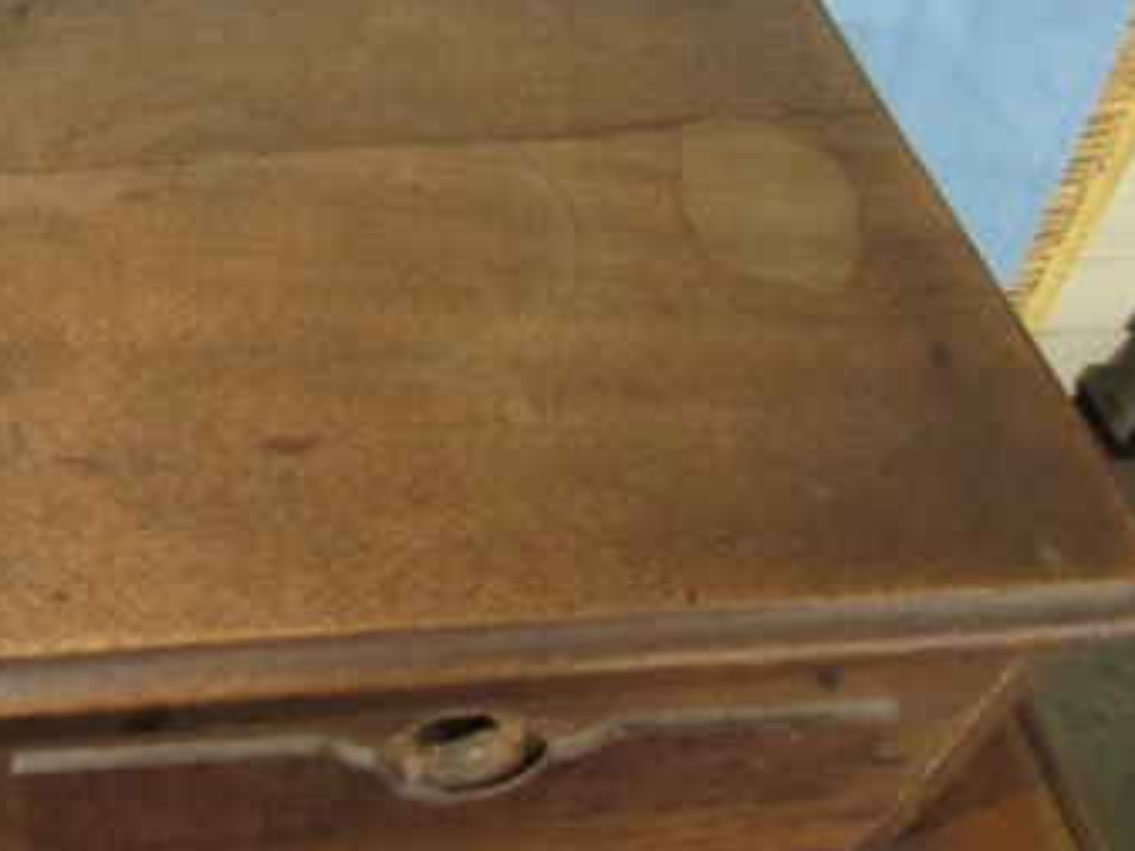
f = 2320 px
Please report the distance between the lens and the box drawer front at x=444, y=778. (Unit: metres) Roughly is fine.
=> Roughly 0.48 metres from the viewpoint.
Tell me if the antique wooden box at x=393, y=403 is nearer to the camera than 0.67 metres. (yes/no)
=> yes
